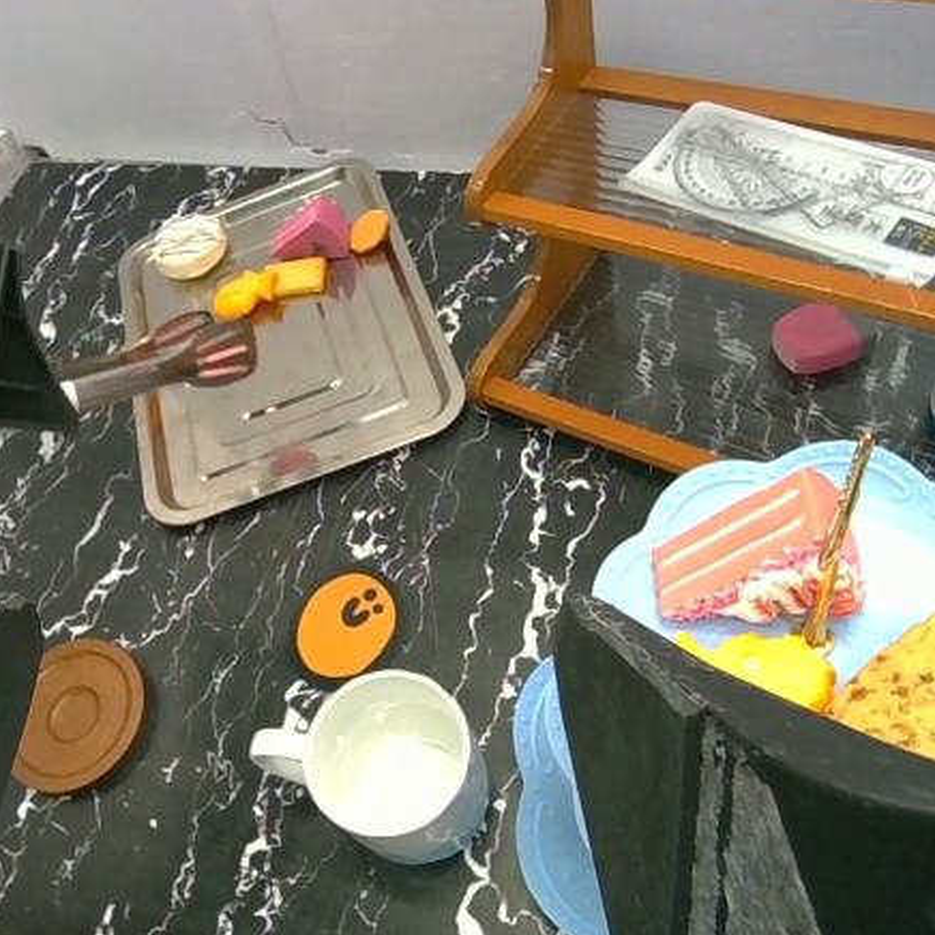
The pink cake slice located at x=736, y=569 stays where it is. Does the white mug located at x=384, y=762 need to be moved left or right to reach it?
Right
Which direction on screen, down or up, brings the white mug to the pink cake slice?
Up
Imagine the robot picked up the white mug and placed it at the pink cake slice. Would it have moved the object closer to the camera or farther from the camera?
Closer
